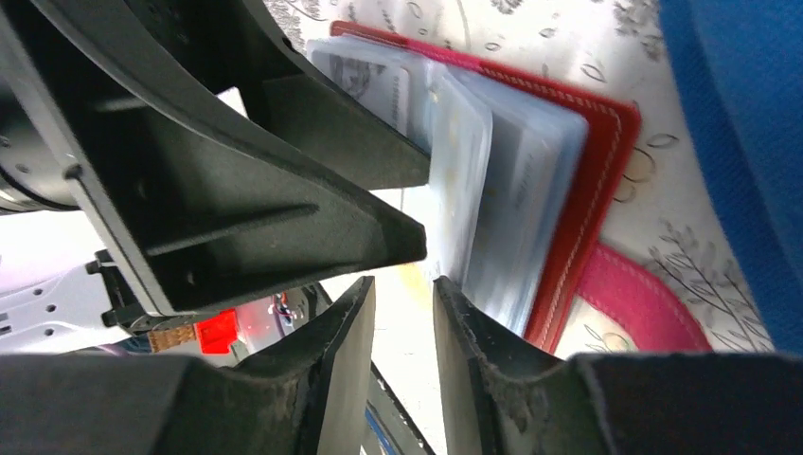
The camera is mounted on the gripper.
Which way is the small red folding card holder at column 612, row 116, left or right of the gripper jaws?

Right, as far as I can tell.

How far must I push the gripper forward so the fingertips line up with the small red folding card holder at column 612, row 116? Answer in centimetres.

1.3 cm in the pointing direction.

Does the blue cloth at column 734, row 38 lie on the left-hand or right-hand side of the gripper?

I'm going with right.

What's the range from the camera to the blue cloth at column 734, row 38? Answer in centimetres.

The camera is 6.4 cm from the blue cloth at column 734, row 38.

